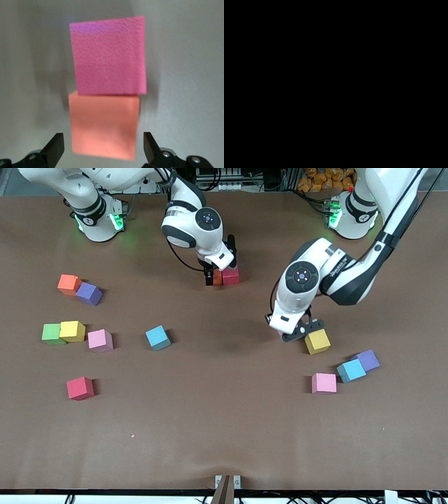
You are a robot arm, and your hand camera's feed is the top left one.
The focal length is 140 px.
dist the orange block at (103, 126) to the counter at (182, 70): 11.0 cm
object width the orange block at (103, 126): 6.6 cm
